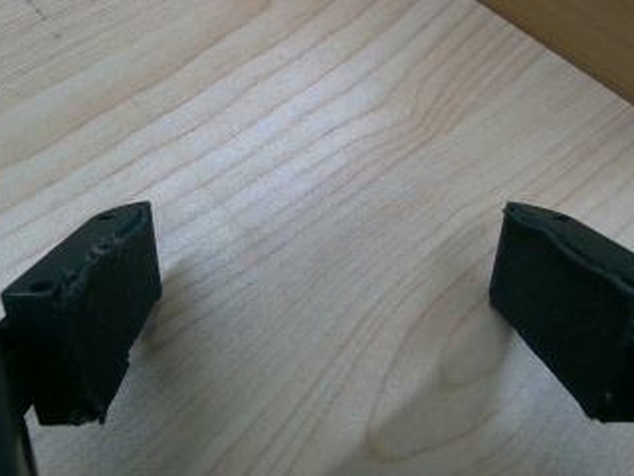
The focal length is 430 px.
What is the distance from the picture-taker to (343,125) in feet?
0.40

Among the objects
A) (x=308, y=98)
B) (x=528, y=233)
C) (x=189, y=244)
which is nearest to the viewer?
(x=528, y=233)

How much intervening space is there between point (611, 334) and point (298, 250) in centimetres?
6.3

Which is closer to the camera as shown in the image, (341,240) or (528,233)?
(528,233)

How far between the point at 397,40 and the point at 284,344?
101mm

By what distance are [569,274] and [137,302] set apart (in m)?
0.07

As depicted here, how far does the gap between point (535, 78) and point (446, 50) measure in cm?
2.8

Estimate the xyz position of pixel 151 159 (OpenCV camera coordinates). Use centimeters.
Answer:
(-4.5, -2.1, 11.3)

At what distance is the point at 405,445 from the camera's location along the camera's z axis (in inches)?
3.47

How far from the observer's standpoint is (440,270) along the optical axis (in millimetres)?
105

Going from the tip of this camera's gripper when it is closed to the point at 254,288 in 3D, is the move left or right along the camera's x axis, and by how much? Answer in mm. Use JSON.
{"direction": "left", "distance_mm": 19}

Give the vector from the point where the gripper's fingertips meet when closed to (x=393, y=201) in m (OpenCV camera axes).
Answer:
(0.015, -0.012, 0.000)

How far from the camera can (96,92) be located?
12.2 cm

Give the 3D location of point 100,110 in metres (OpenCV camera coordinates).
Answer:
(-0.062, -0.037, 0.120)

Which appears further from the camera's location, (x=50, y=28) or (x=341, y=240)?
(x=50, y=28)

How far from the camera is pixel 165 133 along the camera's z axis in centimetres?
11.7

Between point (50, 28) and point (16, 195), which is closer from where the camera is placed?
point (16, 195)

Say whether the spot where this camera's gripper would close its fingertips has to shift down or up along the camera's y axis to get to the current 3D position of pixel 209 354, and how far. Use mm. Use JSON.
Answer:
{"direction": "down", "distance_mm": 23}

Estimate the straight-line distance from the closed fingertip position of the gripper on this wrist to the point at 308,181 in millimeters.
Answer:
18

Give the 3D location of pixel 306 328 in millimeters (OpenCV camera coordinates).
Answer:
(-3, 20, 97)

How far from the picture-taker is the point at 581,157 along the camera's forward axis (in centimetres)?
12.1

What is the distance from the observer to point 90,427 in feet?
0.28

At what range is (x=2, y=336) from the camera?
0.06 metres

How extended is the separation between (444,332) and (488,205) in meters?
0.04

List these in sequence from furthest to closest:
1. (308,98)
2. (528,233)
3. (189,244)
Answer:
1. (308,98)
2. (189,244)
3. (528,233)

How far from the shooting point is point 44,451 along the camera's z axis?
0.274 feet
